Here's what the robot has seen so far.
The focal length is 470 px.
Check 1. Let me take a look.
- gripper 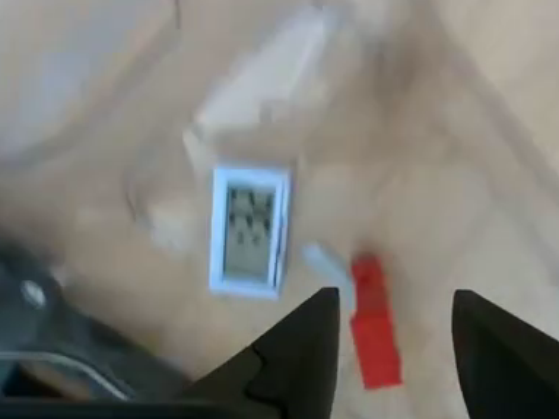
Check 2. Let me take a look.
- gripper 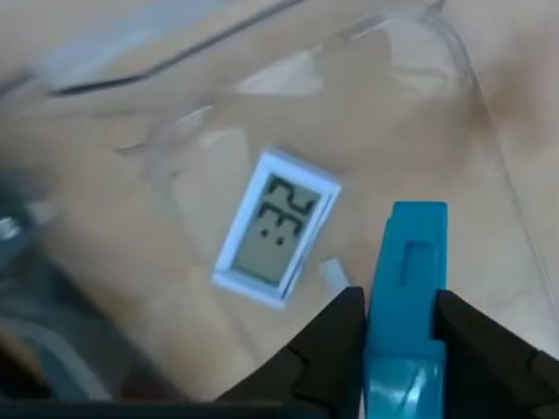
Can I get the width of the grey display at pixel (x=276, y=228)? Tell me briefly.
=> It's about 0.033 m across.
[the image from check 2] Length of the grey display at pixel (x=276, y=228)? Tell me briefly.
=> It's about 0.063 m long.
